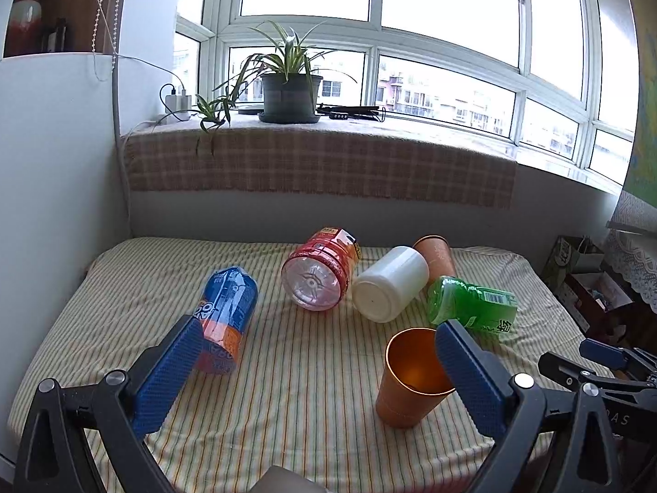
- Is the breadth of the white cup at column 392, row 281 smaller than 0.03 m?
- no
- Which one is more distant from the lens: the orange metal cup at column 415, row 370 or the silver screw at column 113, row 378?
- I think the orange metal cup.
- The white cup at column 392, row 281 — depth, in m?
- Around 0.316 m.
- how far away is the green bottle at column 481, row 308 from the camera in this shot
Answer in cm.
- Maybe 30.1 cm.
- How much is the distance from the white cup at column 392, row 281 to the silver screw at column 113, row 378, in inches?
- Roughly 11.7 in in a straight line.
